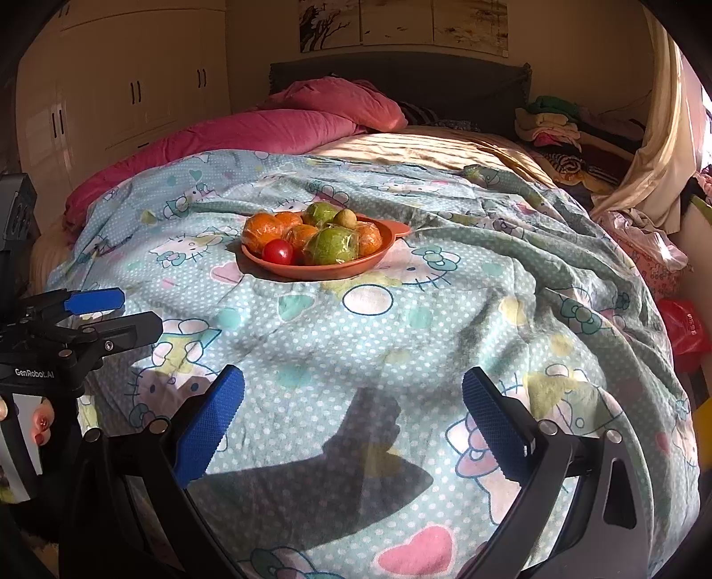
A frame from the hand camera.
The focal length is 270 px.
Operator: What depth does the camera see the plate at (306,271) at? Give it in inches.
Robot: About 8.2 in
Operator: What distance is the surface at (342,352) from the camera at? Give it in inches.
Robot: About 6.8 in
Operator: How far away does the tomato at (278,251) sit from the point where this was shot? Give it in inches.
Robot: About 8.9 in
